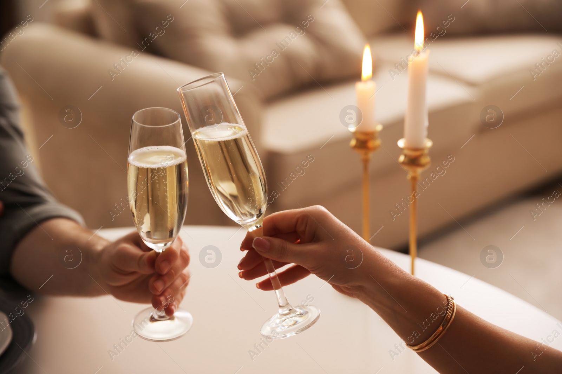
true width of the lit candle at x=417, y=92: 18 millimetres
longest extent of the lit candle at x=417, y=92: 156 millimetres
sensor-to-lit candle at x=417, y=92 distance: 901 millimetres
